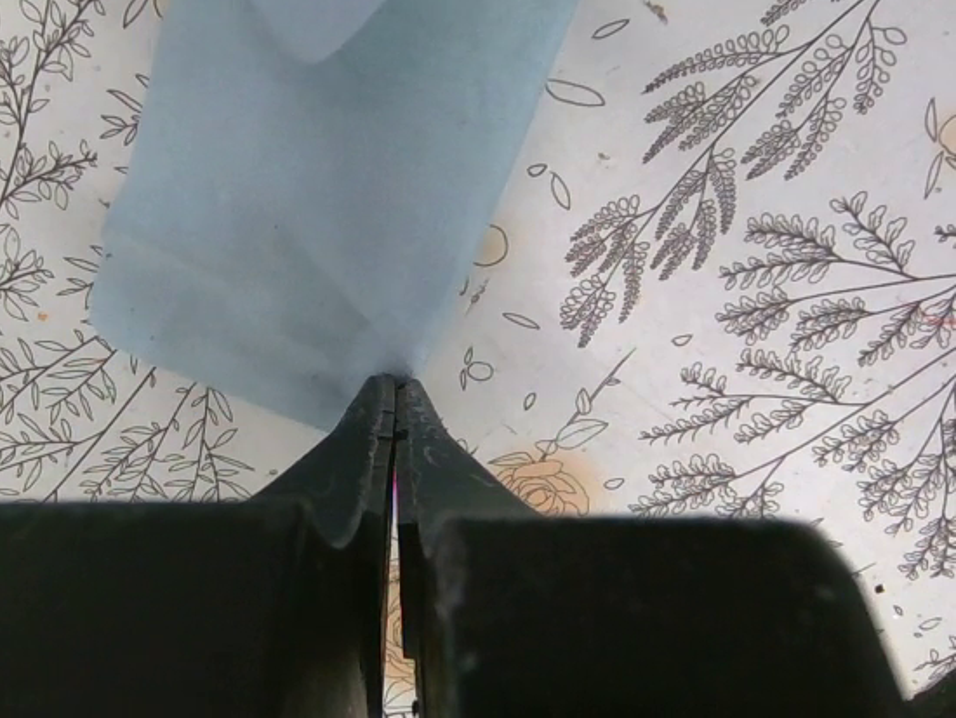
Operator: left/right distance from the fingertips to the small light blue cloth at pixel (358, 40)
Give it in inches. Use a full sentence.
Robot: The lateral move that lines the hand up with the small light blue cloth is 0.3 inches left.
Operator: Report the distance the small light blue cloth lies ahead of the fingertips along the gripper's heading. Give it in inches. Use a full sentence.
Robot: Measured along the approach axis, the fingertips are short of the small light blue cloth by 1.7 inches.
